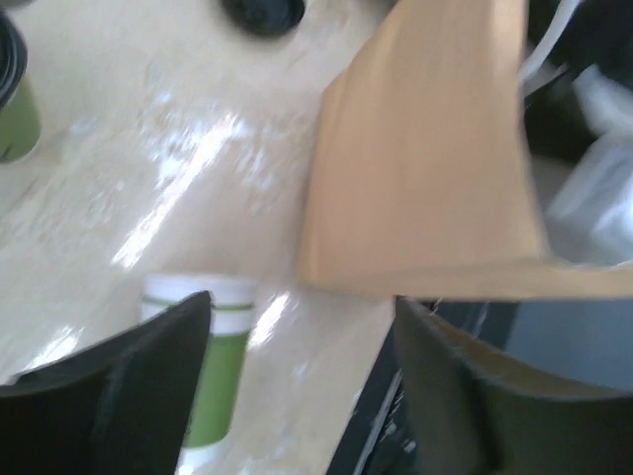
Q: Is the green cup at [18, 113] inside 5 in of the manipulator's finger tips?
Options: Yes | No
A: No
Q: Current distance from fingertips to the paper cup at [223, 396]?
Options: 3 in | 6 in
A: 6 in
